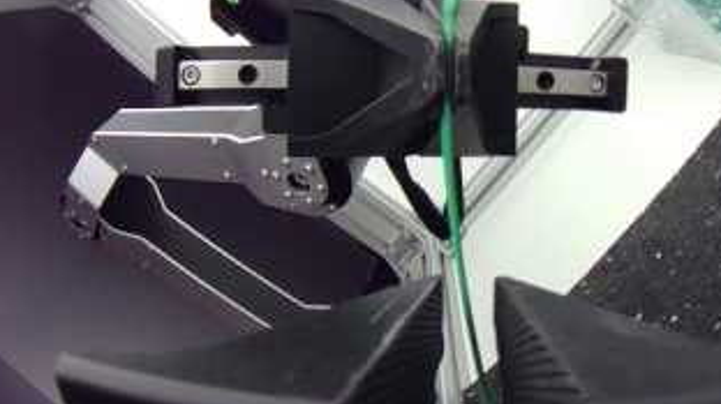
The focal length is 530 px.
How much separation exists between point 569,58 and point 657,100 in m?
0.42

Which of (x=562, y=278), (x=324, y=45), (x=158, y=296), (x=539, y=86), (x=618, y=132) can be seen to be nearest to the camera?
(x=324, y=45)

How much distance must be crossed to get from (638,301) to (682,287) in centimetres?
4.2

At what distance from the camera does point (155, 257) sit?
42.5cm

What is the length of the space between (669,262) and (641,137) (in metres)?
0.21

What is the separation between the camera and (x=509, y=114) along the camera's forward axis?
0.15 m

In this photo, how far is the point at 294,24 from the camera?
0.15 meters

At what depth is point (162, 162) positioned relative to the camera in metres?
0.35

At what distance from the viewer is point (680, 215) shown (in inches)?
14.11

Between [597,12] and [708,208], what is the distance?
0.49m

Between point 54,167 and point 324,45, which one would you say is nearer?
point 324,45

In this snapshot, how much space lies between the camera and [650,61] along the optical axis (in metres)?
0.57

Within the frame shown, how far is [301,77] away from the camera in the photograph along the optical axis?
6.00 inches

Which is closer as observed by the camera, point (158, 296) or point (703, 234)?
point (703, 234)

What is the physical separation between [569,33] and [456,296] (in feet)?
1.41

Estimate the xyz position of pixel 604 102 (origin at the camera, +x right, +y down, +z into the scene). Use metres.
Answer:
(0.087, -0.035, 0.171)

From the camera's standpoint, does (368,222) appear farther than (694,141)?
Yes

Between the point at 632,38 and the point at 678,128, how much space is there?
29.3cm

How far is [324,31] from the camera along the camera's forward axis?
147 mm

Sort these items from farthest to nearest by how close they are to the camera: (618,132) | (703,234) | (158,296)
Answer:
(158,296) > (618,132) > (703,234)

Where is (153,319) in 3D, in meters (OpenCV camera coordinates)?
(-0.640, 0.361, 1.491)

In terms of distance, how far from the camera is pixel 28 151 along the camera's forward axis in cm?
153.4

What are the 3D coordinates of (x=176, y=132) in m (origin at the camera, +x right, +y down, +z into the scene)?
(-0.124, -0.043, 0.334)
